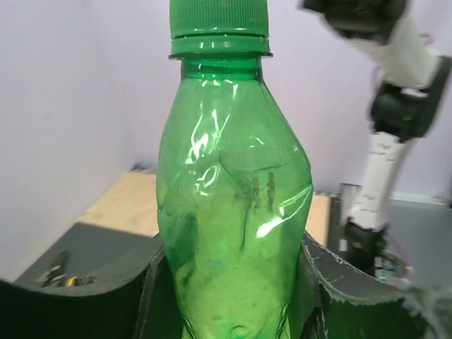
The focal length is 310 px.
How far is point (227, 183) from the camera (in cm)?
9.0
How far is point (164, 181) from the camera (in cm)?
9.3
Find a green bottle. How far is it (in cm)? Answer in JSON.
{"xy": [234, 185], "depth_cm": 9.1}
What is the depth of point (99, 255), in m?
0.71
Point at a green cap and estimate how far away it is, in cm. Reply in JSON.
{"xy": [214, 25], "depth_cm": 8.7}
